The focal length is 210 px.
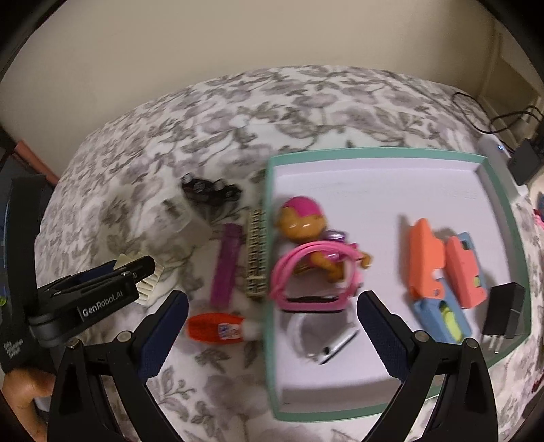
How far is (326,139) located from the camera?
0.732 feet

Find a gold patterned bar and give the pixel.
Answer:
(257,260)

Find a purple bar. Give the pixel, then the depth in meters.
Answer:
[226,265], 0.188 meters

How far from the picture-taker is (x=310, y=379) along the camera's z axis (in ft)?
0.459

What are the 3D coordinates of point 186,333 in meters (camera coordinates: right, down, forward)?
(-0.083, 0.097, 0.176)

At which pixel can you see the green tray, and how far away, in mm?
(374, 152), 184 mm

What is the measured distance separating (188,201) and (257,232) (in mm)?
106

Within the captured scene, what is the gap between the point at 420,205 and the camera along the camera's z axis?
175mm

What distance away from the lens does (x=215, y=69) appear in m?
0.362

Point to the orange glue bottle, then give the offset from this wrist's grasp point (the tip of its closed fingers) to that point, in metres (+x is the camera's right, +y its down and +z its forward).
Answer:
(218, 327), offset (-0.044, 0.040, 0.026)

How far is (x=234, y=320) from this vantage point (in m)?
0.158

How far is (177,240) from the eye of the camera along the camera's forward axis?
21.9cm

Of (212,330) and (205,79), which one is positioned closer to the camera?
(212,330)

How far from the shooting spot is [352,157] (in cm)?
19.2

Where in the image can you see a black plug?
(503, 309)

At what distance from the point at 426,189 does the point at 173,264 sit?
11.43 inches

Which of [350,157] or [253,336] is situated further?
[350,157]

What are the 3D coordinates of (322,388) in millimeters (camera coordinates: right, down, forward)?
(43, 128, 134)

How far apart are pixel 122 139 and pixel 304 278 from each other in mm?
508

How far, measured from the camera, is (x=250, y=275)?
0.568ft

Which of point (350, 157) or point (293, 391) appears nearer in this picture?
point (293, 391)

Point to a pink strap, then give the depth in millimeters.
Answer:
(306, 272), 175 millimeters

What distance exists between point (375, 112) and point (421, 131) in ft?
0.239
